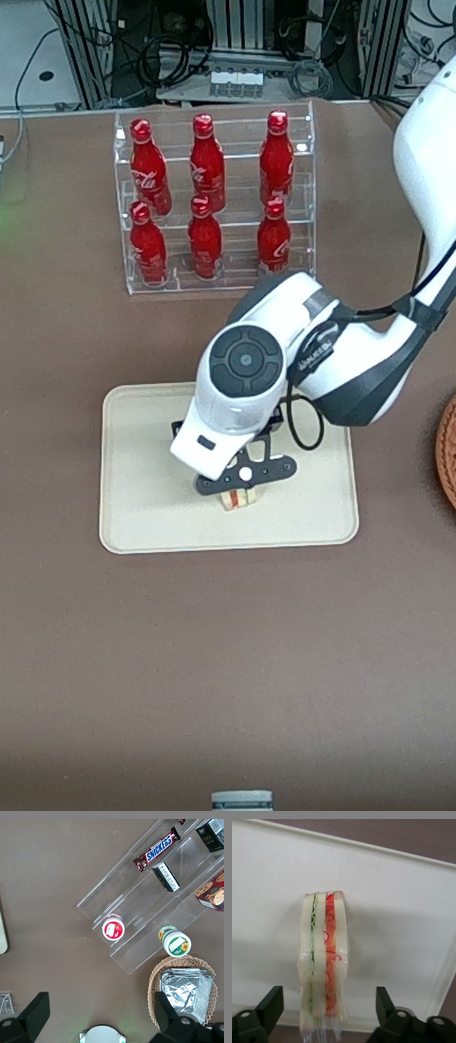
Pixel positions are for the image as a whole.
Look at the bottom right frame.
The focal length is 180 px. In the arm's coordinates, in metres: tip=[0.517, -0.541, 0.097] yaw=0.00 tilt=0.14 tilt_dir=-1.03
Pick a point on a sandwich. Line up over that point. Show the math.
Sandwich: at (323, 958)
Spot straight below the gripper: (330, 986)
Gap right in the picture: about -0.006 m
Gap up in the picture: about 0.024 m
Picture right, in the arm's axes = (cos(yaw), sin(yaw)) = (cos(0.00), sin(0.00)) = (1.000, 0.000)
Picture up, in the arm's axes = (-sin(yaw), cos(yaw)) = (0.000, 1.000)
Move = gap right * picture right + gap up * picture up = -0.006 * (1.000, 0.000) + 0.024 * (0.000, 1.000) = (-0.006, 0.024) m
Goal = tip + move = (0.517, -0.541) + (-0.006, 0.024) = (0.511, -0.517) m
Distance to move = sqrt((-0.006)^2 + 0.024^2) = 0.025 m
Already lined up (within 0.02 m)? 0.025 >= 0.02, so no
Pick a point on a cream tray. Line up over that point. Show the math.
Cream tray: at (404, 902)
Spot straight below the gripper: (330, 986)
Gap right in the picture: about 0.101 m
Gap up in the picture: about 0.067 m
Picture right, in the arm's axes = (cos(yaw), sin(yaw)) = (cos(0.00), sin(0.00)) = (1.000, 0.000)
Picture up, in the arm's axes = (-sin(yaw), cos(yaw)) = (0.000, 1.000)
Move = gap right * picture right + gap up * picture up = 0.101 * (1.000, 0.000) + 0.067 * (0.000, 1.000) = (0.101, 0.067) m
Goal = tip + move = (0.517, -0.541) + (0.101, 0.067) = (0.618, -0.474) m
Distance to move = sqrt(0.101^2 + 0.067^2) = 0.121 m
Already lined up (within 0.02 m)? 0.121 >= 0.02, so no
